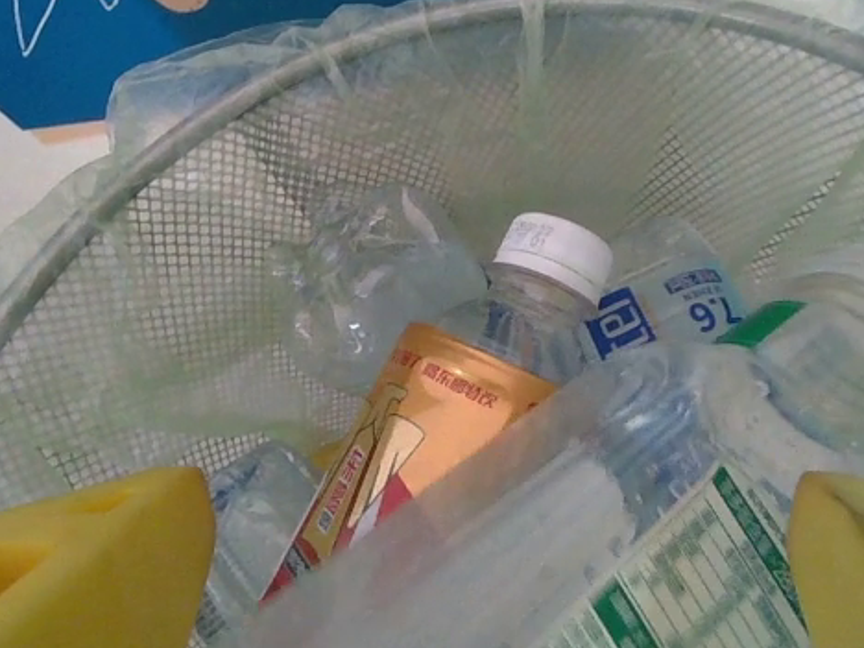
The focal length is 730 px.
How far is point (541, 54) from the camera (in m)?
0.196
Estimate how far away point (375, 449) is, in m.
0.168
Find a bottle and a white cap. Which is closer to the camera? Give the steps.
Bottle: pixel (460, 375), depth ≈ 16.6 cm
White cap: pixel (551, 246), depth ≈ 18.8 cm
Comparison: 16.6 < 18.8
Closer to the camera: bottle
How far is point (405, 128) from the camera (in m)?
0.216
